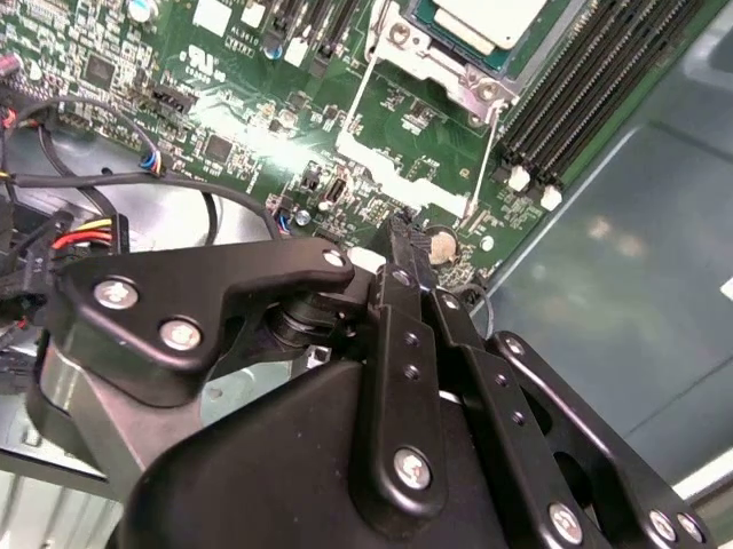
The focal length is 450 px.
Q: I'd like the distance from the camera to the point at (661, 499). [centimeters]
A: 8.7 centimeters
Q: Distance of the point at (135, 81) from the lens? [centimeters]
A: 19.9 centimeters
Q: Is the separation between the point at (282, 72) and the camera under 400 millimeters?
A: Yes
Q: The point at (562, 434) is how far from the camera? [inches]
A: 4.0 inches
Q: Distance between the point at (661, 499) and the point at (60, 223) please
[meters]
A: 0.215 meters
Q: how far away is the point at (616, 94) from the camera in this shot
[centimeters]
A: 20.5 centimeters
